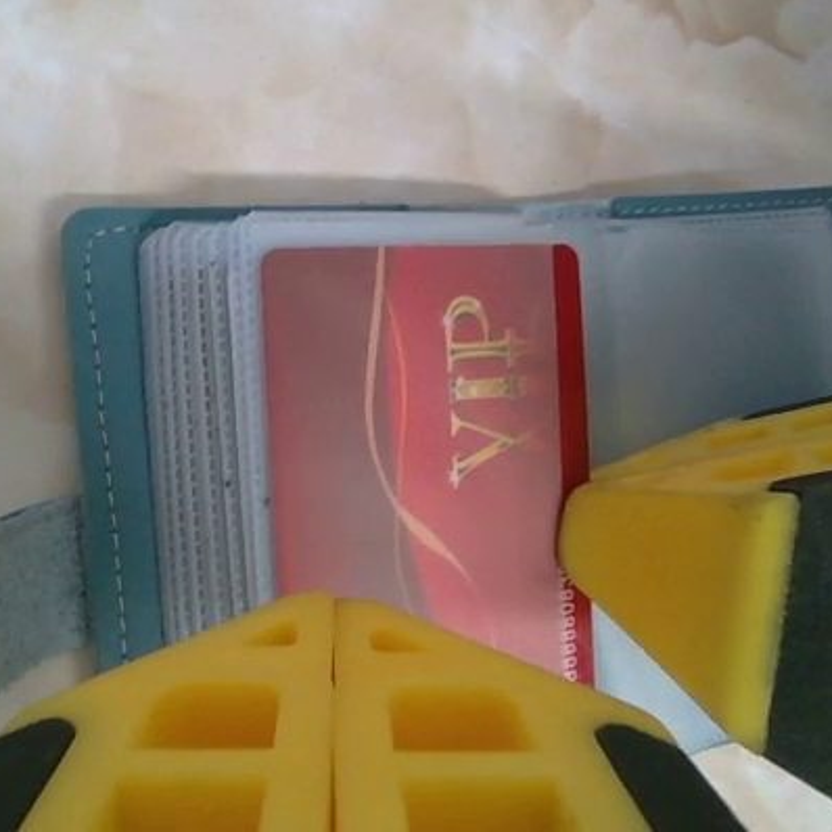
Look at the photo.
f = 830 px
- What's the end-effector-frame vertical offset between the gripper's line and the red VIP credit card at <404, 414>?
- 0.7 cm up
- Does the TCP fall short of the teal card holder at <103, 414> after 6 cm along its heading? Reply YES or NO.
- NO
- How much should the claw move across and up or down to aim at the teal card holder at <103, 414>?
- 3.3 cm left, then 1.0 cm up
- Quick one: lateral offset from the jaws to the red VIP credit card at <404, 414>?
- 1.0 cm right
